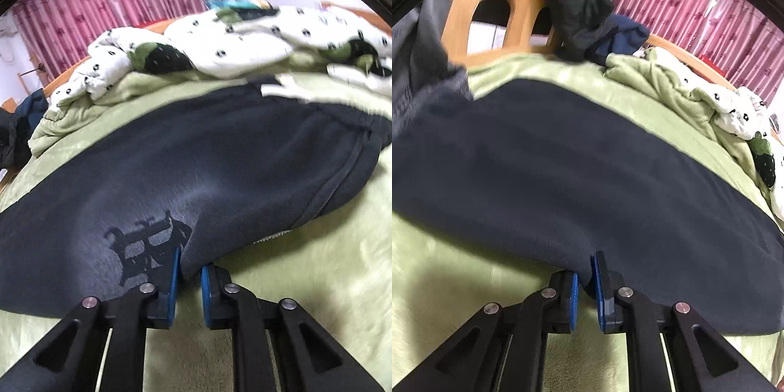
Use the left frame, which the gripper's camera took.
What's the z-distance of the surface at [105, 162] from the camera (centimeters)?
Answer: 25.4
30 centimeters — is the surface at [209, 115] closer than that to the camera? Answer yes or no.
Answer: yes
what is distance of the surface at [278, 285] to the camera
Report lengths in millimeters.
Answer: 107
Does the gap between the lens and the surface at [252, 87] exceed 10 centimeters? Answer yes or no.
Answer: yes
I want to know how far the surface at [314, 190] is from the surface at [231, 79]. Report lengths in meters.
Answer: 0.416
